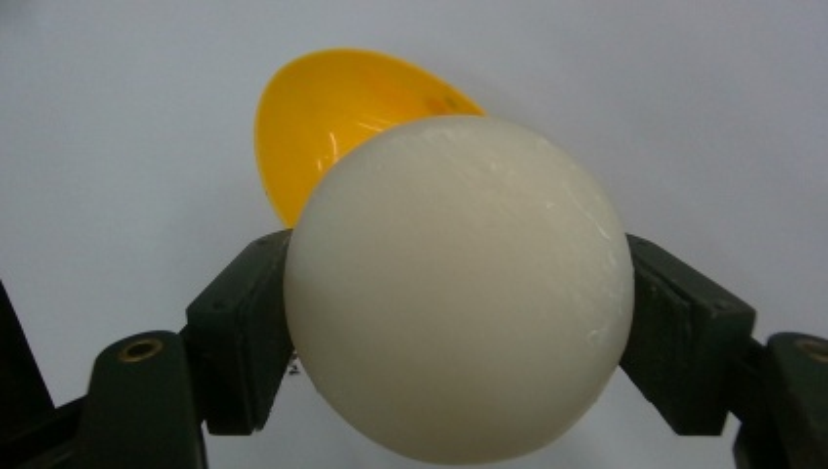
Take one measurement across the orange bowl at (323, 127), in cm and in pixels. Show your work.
Real span ≈ 6.8 cm
Opposite edges: (258, 163), (419, 68)
Span in pixels = sqrt((419 - 258)^2 + (163 - 68)^2) = 187 px
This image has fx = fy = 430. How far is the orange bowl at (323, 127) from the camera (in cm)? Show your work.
Depth = focal length * real span / span in pixels = 430 * 6.8 / 187 = 15.6 cm
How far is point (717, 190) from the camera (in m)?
0.176
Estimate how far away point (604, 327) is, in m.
0.076
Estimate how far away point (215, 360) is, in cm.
6.7
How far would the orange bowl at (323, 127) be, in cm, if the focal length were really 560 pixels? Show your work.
Depth = focal length * real span / span in pixels = 560 * 6.8 / 187 = 20.4 cm
